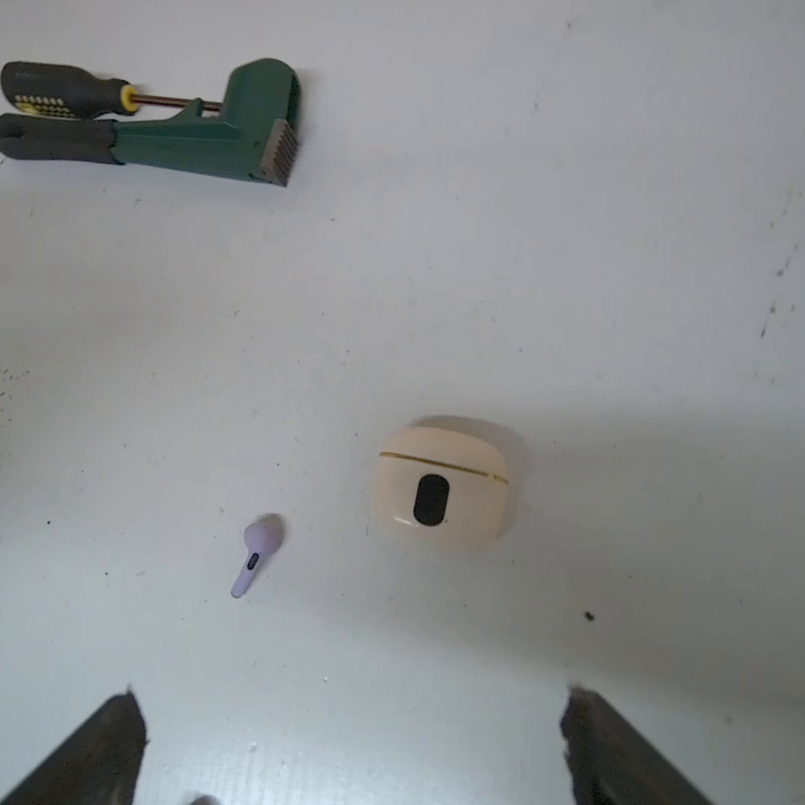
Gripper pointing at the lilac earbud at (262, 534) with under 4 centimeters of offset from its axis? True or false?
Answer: false
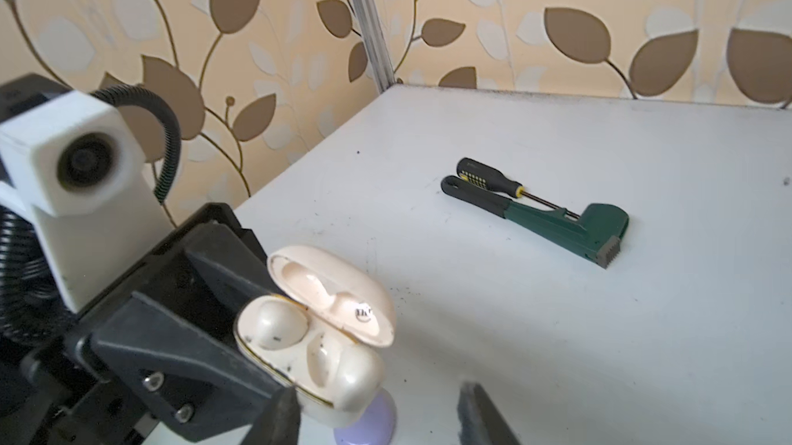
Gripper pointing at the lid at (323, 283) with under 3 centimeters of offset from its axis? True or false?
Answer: true
